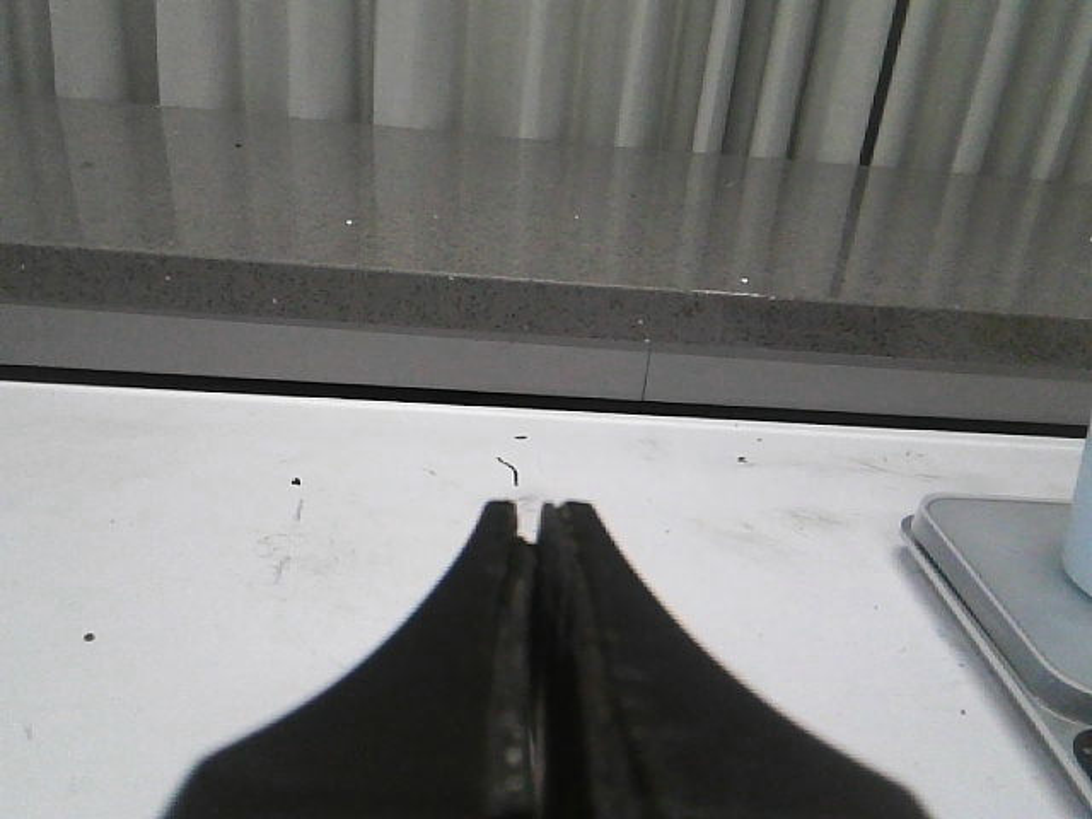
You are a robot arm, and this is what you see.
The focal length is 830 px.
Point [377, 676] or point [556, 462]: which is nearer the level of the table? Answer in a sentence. The one that's lower is point [556, 462].
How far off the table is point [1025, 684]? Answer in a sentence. Relative to the table, the height of point [1025, 684] is 2.2cm.
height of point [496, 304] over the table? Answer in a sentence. Measured up from the table, point [496, 304] is at 7.6cm.
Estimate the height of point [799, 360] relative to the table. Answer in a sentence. Point [799, 360] is 4.7cm above the table.
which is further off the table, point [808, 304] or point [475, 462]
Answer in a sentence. Of point [808, 304] and point [475, 462], point [808, 304] is higher.
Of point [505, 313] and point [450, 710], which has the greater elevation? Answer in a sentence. Of point [505, 313] and point [450, 710], point [450, 710] is higher.
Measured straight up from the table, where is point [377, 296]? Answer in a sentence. Measured up from the table, point [377, 296] is at 7.6cm.
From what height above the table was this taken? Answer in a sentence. The camera is 26.1cm above the table.
